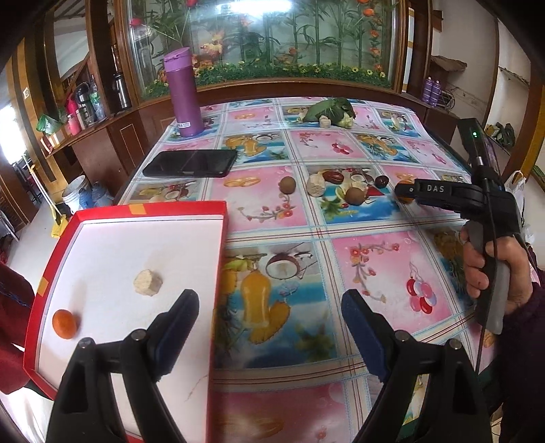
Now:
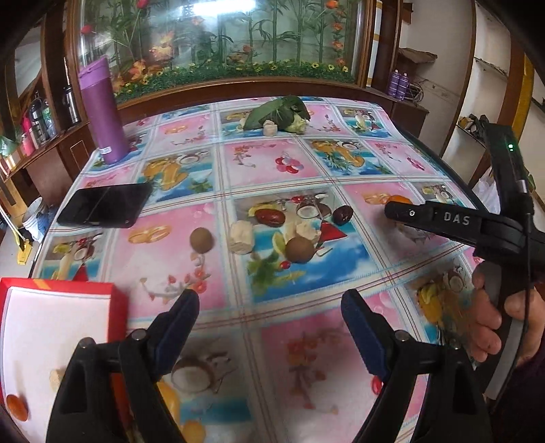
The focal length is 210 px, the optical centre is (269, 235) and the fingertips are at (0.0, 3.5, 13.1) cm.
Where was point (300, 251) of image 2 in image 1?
[356, 196]
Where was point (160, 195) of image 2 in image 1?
[246, 159]
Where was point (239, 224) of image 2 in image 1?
[315, 176]
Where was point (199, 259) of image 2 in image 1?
[285, 198]
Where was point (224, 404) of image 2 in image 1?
[307, 286]
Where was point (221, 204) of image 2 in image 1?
[297, 168]
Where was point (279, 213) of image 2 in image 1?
[340, 174]
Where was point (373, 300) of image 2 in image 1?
[403, 233]
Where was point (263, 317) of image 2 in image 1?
[332, 233]
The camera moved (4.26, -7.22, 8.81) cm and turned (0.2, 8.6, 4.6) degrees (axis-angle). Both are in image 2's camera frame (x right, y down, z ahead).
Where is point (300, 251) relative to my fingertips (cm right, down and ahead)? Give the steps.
Match in image 1: (356, 196)
Lens distortion: too large to triangulate
Estimated depth ≈ 18.3 cm
Right of the camera = (x − centre x) × depth / focal length = (300 − 269) × 18.3 / 210 = 2.7 cm
Down from the camera = (y − centre y) × depth / focal length = (251 − 235) × 18.3 / 210 = 1.4 cm
Offset = (right, down, depth) − fingertips = (2.7, 1.4, 18.3) − (0.0, 3.5, 13.1) = (2.7, -2.1, 5.2) cm
Would the fingertips close on that exact spot? no
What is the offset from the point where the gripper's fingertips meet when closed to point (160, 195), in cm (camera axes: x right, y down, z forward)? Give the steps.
Match in image 1: (246, 159)
Lens distortion: too large to triangulate
Estimated depth ≈ 25.0 cm
Right of the camera ≈ -14.5 cm
Down from the camera ≈ -5.3 cm
Offset = (right, down, depth) − fingertips = (-14.5, -5.3, 25.0) − (0.0, 3.5, 13.1) = (-14.5, -8.8, 11.9) cm
Would the fingertips close on that exact spot? no
